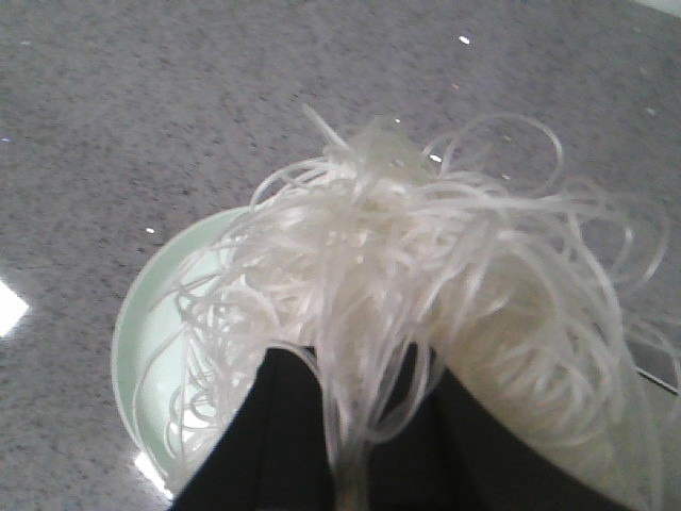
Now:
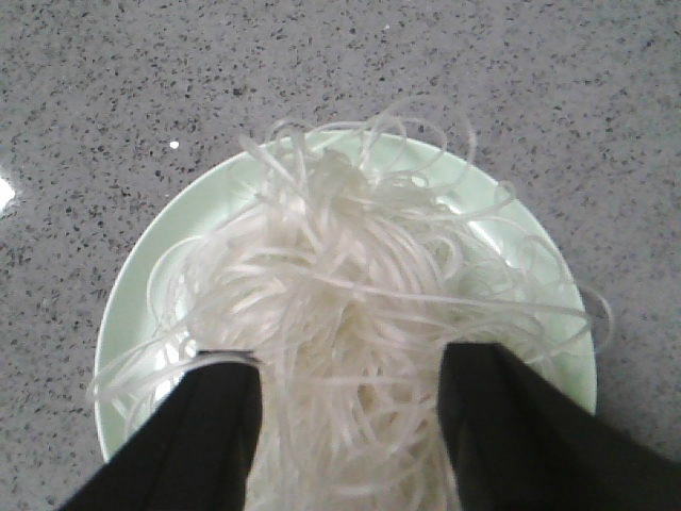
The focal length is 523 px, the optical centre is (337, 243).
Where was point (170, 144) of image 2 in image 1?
[148, 231]
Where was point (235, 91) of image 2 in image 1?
[187, 192]
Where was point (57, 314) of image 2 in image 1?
[85, 344]
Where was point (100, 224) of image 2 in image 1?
[108, 285]
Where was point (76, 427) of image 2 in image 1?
[102, 409]
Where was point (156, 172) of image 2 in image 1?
[141, 249]
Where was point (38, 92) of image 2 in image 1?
[63, 210]
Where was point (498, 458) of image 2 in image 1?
on the gripper
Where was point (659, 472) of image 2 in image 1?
on the gripper
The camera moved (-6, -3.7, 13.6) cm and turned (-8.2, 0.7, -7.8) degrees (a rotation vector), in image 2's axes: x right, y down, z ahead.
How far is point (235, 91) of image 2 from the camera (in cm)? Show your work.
Match in image 1: (187, 192)
Lens distortion: small
With the camera's turn undone = (187, 192) rotated by (8.2, -0.7, 7.8) degrees = (190, 94)
Parallax in x = 190 − 235 = -45 px
Pixels from centre = 190 − 337 = -147 px
Depth = (focal length × move right − pixels from centre × move ahead) ÷ parallax = (523 × (-6) − (-147) × 13.6) ÷ (-45) = (-3138 − (-1999.2)) ÷ (-45) = -1138.8 ÷ (-45) = 25.3 cm
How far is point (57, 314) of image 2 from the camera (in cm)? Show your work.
Match in image 1: (85, 344)
Lens distortion: small
With the camera's turn undone = (85, 344) rotated by (8.2, -0.7, 7.8) degrees = (74, 233)
Parallax in y = 233 − 314 = -81 px
Pixels from centre = 233 − 243 = -10 px
Depth = (focal length × move down − pixels from centre × move ahead) ÷ parallax = (523 × (-3.7) − (-10) × 13.6) ÷ (-81) = (-1935.1 − (-136)) ÷ (-81) = -1799.1 ÷ (-81) = 22.2 cm
